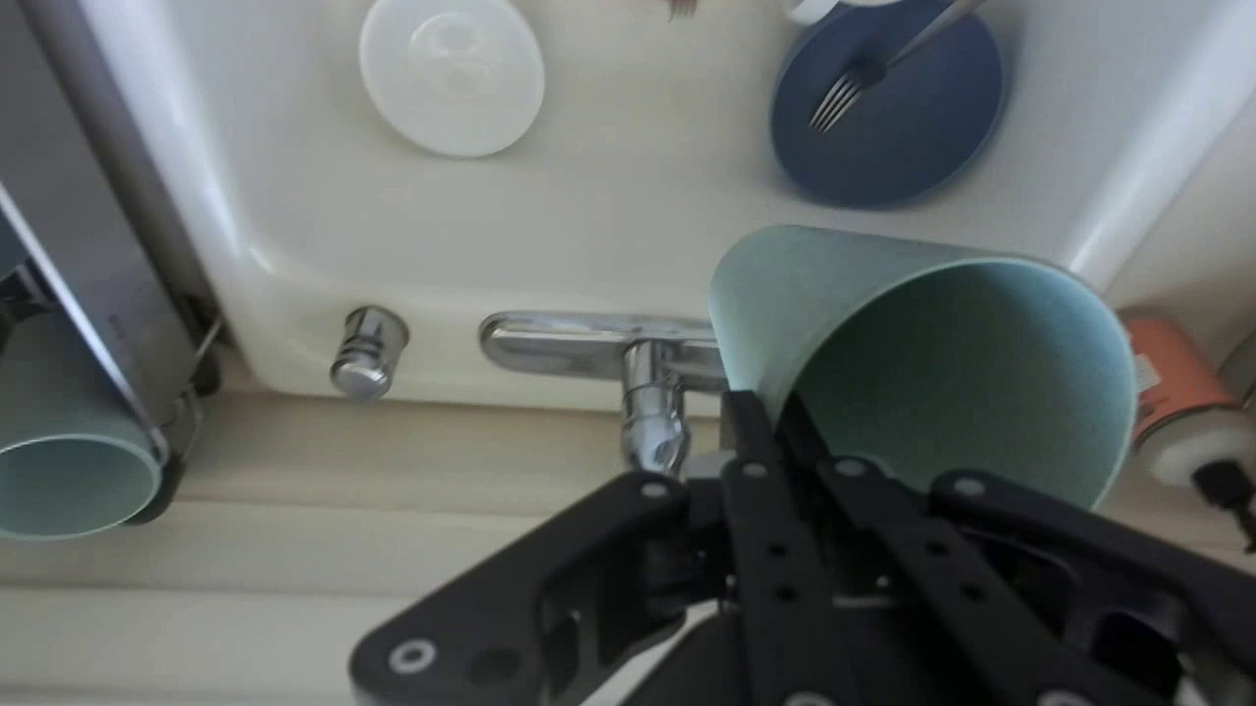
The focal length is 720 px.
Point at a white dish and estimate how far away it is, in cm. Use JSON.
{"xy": [450, 78], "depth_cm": 57.0}
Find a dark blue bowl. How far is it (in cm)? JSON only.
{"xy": [903, 141], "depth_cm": 63.3}
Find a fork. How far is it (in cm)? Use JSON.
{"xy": [851, 91], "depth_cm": 59.9}
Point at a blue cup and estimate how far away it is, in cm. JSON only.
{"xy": [941, 369], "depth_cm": 21.8}
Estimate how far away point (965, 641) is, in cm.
7.9
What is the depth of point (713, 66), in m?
0.593
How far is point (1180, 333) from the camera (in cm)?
67.6
